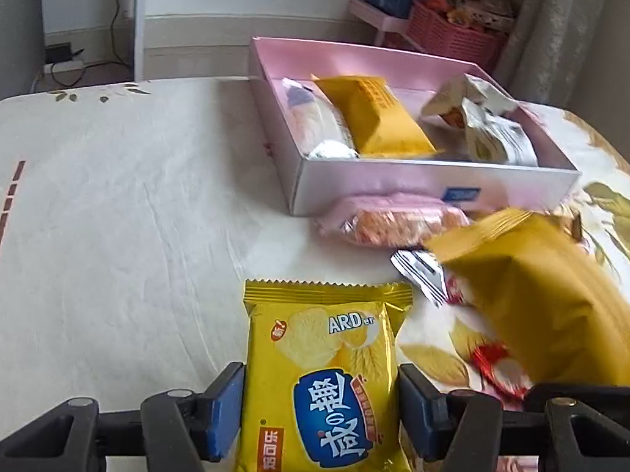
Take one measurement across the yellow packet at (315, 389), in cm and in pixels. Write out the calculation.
Actual size ≈ 4.8 cm
Edge pixels: (245, 389), (396, 391)
Size in the image = √((396 - 245)² + (391 - 389)²) = 151 px
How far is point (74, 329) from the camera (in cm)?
20.7
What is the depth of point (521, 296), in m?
0.161
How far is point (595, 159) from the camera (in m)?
0.482
